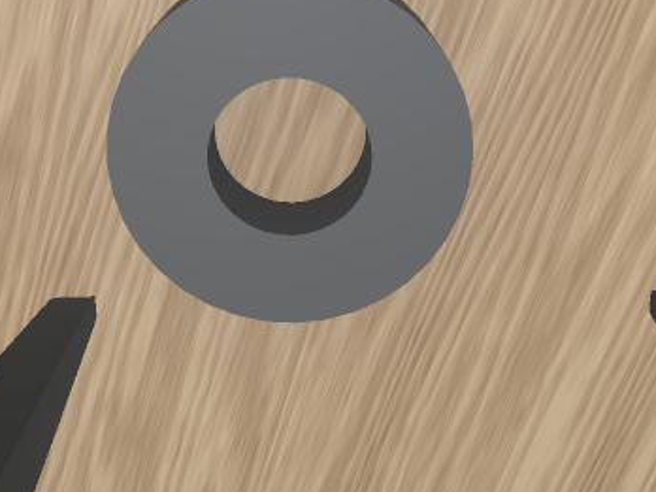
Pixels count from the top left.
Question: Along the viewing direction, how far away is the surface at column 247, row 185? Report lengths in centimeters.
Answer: 21.5 cm

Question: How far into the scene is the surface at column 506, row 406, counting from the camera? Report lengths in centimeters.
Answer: 23.8 cm

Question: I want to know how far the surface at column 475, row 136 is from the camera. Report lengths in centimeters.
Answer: 21.2 cm

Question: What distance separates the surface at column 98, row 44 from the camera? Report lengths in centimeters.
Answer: 20.2 cm

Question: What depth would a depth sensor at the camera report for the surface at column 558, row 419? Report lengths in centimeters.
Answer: 23.9 cm

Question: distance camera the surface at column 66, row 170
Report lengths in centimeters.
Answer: 21.2 cm

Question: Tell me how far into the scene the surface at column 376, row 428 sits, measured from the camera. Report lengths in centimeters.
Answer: 23.9 cm

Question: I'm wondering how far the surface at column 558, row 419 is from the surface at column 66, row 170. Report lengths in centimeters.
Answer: 12.7 cm

